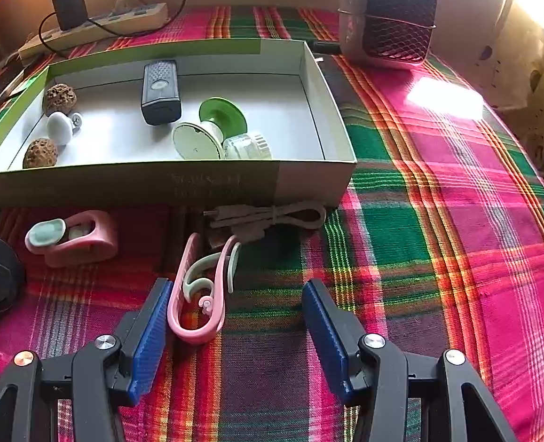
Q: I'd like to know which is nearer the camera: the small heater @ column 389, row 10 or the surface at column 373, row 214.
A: the surface at column 373, row 214
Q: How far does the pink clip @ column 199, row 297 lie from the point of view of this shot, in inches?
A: 4.8 in
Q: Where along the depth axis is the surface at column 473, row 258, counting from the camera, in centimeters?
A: 14.7 cm
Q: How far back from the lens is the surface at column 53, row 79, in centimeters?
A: 19.3 cm
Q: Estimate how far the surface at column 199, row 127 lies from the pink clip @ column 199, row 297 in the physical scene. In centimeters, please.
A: 8.2 cm
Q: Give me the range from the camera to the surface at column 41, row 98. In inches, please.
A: 7.1 in
